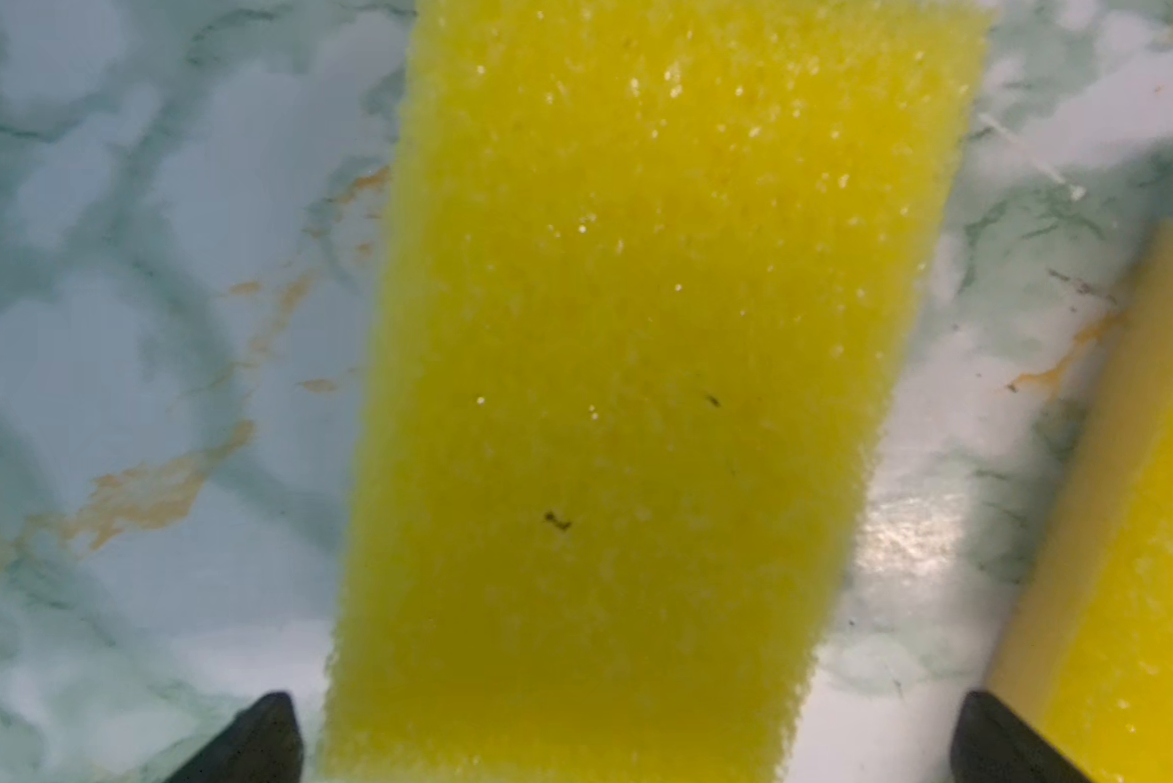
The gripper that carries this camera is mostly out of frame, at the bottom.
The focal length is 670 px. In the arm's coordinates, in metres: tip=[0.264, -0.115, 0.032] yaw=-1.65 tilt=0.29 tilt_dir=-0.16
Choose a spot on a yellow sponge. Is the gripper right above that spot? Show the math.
Yellow sponge: at (683, 120)
Where the gripper would land: (615, 720)
Offset right in the picture ~ 0.009 m
Offset up in the picture ~ 0.078 m
Picture right, in the arm's axes = (cos(yaw), sin(yaw)) = (cos(-1.65), sin(-1.65)) = (-0.079, -0.997)
Picture up, in the arm's axes = (-sin(yaw), cos(yaw)) = (0.997, -0.079)
Move = offset right * picture right + offset up * picture up = 0.009 * (-0.079, -0.997) + 0.078 * (0.997, -0.079) = (0.077, -0.015) m
Goal = tip + move = (0.264, -0.115) + (0.077, -0.015) = (0.341, -0.130) m
Distance to move = sqrt(0.077**2 + (-0.015)**2) = 0.078 m
Lined up (within 0.02 m)? 0.078 >= 0.02, so no
